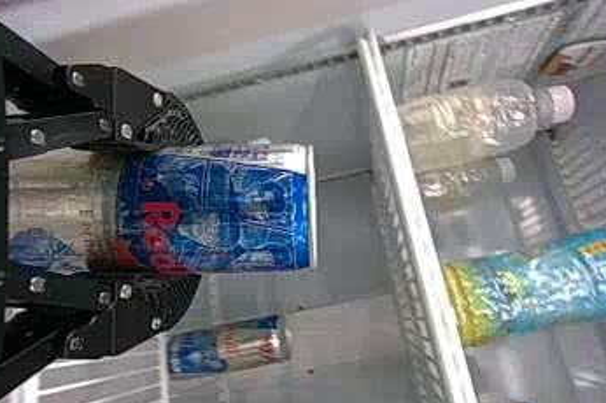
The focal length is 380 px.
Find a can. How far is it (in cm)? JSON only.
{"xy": [244, 346], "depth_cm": 40.8}
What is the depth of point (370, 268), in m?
0.58
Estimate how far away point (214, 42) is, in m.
0.30
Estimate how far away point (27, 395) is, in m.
0.25
